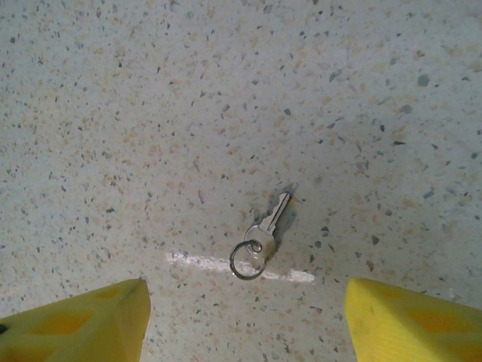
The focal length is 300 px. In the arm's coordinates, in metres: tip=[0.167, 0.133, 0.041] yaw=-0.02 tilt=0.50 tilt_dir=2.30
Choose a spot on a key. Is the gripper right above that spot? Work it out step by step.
Key: at (260, 237)
Going straight down, the gripper lands at: (273, 258)
Offset right in the picture ~ -0.005 m
Offset up in the picture ~ 0.009 m
Picture right, in the arm's axes = (cos(yaw), sin(yaw)) = (cos(-0.02), sin(-0.02)) = (1.000, -0.020)
Picture up, in the arm's axes = (-sin(yaw), cos(yaw)) = (0.020, 1.000)
Move = offset right * picture right + offset up * picture up = -0.005 * (1.000, -0.020) + 0.009 * (0.020, 1.000) = (-0.005, 0.009) m
Goal = tip + move = (0.167, 0.133) + (-0.005, 0.009) = (0.162, 0.142) m
Length of the move = sqrt((-0.005)**2 + 0.009**2) = 0.010 m
Lined up (within 0.02 m)? 0.010 < 0.02, so yes
